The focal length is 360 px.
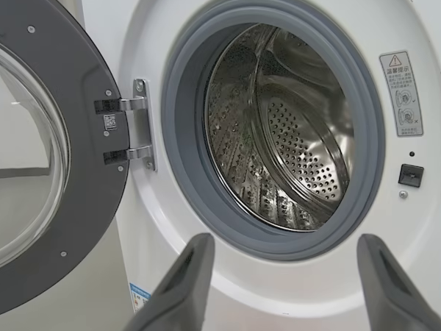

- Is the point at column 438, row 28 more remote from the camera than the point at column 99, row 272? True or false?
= false
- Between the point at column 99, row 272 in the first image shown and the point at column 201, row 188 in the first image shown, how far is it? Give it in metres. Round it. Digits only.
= 0.61
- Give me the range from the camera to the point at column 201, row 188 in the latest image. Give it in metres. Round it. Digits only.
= 0.58
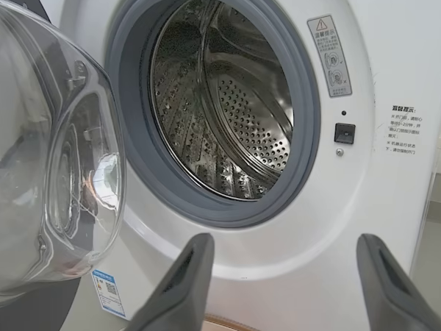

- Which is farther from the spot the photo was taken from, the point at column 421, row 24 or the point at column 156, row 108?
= point at column 156, row 108
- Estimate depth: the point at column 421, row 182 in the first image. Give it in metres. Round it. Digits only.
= 0.34
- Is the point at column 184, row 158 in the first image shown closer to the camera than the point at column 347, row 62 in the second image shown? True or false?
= false
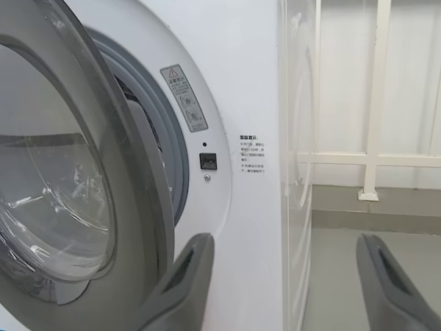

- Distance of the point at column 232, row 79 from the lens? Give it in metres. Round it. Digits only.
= 0.42
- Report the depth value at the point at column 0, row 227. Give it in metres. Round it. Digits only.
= 0.59
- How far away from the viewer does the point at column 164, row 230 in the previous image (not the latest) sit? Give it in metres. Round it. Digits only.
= 0.61
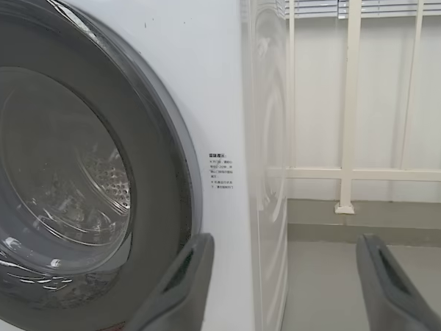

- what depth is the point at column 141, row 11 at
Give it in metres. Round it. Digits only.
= 0.44
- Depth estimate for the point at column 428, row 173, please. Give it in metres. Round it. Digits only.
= 1.28
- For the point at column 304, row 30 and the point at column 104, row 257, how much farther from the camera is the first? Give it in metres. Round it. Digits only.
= 0.84
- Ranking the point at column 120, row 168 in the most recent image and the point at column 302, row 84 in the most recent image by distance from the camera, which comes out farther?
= point at column 302, row 84 in the most recent image
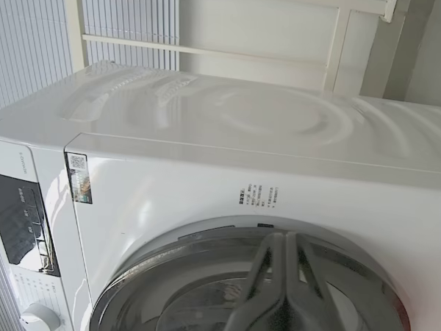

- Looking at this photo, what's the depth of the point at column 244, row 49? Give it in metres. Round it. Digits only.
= 1.43
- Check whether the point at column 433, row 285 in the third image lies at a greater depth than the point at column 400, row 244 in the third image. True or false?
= false
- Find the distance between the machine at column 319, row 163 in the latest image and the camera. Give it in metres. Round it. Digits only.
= 0.46
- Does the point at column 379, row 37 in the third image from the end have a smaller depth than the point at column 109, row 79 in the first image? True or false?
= false
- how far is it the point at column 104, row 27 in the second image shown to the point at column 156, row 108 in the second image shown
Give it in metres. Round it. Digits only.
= 0.14
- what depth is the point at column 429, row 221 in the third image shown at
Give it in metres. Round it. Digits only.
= 1.15
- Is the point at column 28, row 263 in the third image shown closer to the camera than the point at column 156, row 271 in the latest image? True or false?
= false
